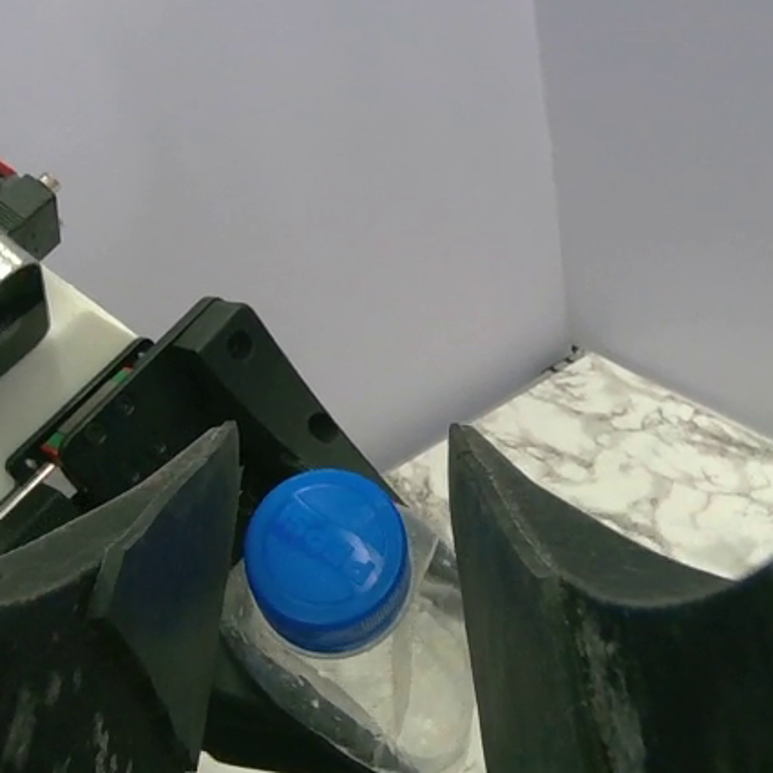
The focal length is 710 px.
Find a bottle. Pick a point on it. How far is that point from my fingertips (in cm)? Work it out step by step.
Where the fingertips would meet: at (341, 444), depth ≈ 14.9 cm
Bottle: at (341, 603), depth ≈ 11.7 cm
Forward = object depth − fingertip depth = 11.7 − 14.9 = -3.2 cm
Right of the fingertips ≈ 0.1 cm
Down from the fingertips ≈ 2.2 cm
Straight-line distance = √(forward² + right² + down²) = √((-3.2)² + 0.1² + 2.2²) = 3.9 cm
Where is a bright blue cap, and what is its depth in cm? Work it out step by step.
Position in the image: (324, 545)
Edge pixels: (327, 469), (327, 652)
Size in the image = 652 − 469 = 183 px
True size ≈ 3.1 cm
Depth = focal length × true size / size in the image = 710 × 3.1 / 183 = 12.0 cm
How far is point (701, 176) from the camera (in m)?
0.740
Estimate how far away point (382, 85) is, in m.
0.749
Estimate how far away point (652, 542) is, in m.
0.741
